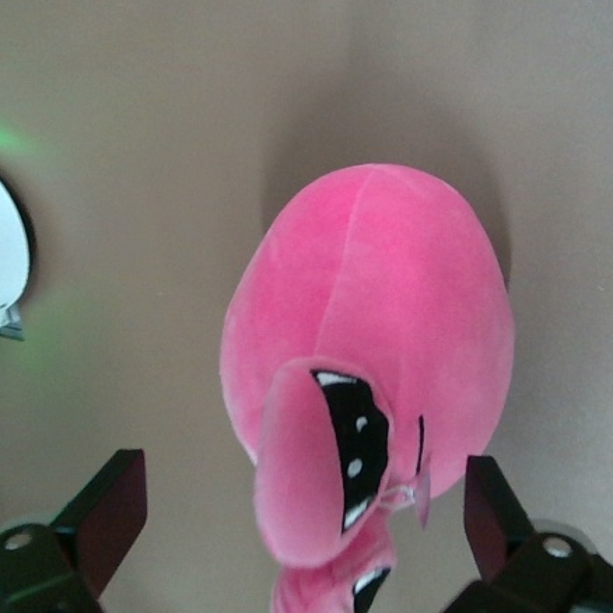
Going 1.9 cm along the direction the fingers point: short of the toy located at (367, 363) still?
Yes

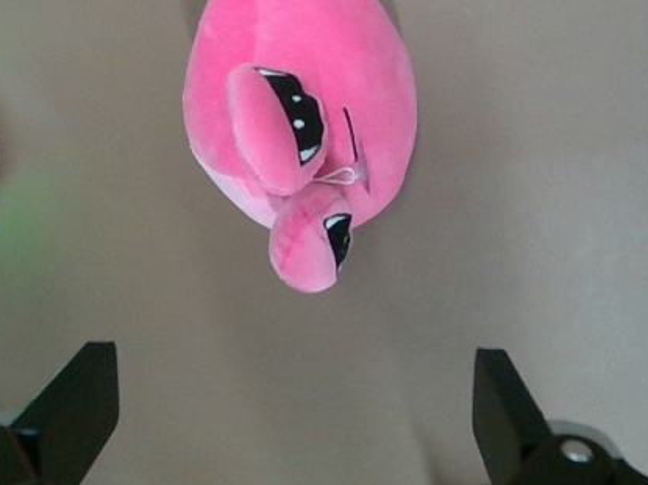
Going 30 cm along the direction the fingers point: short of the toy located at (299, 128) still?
No

